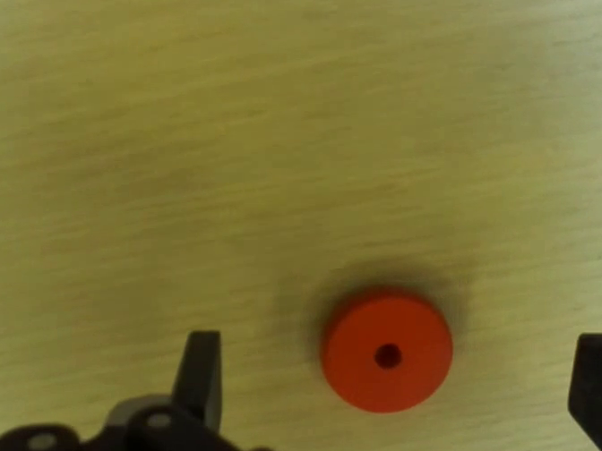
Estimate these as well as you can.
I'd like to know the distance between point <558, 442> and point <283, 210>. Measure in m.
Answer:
0.113 m
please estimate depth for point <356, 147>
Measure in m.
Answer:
0.179 m
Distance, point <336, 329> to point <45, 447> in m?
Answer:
0.094 m
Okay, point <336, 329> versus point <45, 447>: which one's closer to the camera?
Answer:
Point <45, 447>
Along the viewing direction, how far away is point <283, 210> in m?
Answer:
0.181 m
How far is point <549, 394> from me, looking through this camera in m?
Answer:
0.200 m
